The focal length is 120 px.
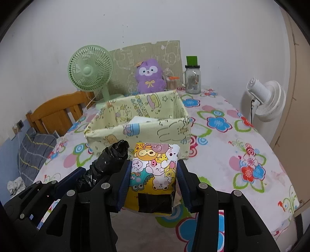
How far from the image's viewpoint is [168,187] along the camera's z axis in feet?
0.31

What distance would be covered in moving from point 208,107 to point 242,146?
217 millimetres

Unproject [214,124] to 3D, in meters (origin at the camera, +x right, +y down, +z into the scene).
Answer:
(0.178, -0.024, 0.319)

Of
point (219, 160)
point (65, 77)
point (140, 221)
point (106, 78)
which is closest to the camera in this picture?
point (140, 221)

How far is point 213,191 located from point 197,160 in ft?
0.57

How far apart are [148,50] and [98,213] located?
2.249 feet

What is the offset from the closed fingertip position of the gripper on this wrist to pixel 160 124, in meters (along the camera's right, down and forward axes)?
(0.009, -0.050, 0.054)

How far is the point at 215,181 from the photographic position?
0.18 meters

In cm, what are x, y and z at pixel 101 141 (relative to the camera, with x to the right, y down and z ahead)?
(-9.5, 1.6, 20.3)

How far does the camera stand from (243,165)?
19.1 cm

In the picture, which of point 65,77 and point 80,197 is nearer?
point 80,197

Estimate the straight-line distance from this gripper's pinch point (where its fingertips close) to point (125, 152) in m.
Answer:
0.04

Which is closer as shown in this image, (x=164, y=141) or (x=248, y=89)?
(x=164, y=141)

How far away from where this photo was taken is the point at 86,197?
0.07 m

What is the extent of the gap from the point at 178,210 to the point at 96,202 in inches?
5.78

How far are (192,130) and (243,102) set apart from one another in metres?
0.69

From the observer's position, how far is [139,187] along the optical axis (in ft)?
0.33

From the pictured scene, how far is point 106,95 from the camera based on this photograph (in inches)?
22.16

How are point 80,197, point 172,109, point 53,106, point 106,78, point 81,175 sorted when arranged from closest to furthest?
point 80,197
point 81,175
point 172,109
point 106,78
point 53,106

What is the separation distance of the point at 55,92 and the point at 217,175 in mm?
1042

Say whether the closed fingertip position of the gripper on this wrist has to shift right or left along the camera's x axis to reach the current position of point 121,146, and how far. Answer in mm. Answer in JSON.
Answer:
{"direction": "left", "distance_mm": 38}

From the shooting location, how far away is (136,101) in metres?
0.31

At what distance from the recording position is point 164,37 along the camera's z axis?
48.4 centimetres

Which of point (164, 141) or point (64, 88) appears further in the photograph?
point (64, 88)

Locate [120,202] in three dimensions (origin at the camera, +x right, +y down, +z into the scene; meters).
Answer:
(-0.023, 0.047, 0.069)

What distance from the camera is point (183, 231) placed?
0.412ft

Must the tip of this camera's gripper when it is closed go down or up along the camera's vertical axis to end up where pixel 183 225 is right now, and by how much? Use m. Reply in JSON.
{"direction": "down", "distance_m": 0.101}
